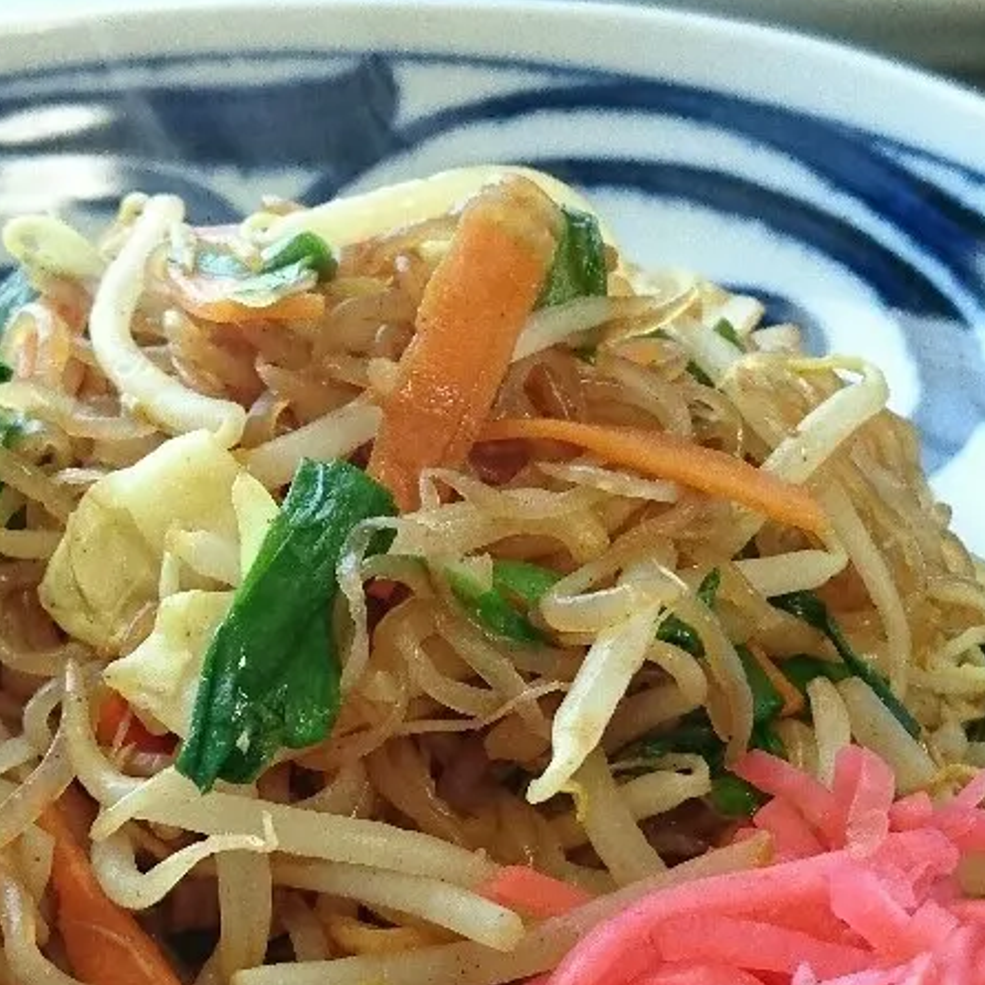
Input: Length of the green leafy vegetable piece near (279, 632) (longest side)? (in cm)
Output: 3.7
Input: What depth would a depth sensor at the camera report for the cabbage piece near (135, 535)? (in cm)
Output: 35.9
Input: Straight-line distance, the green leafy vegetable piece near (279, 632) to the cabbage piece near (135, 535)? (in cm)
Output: 2.5
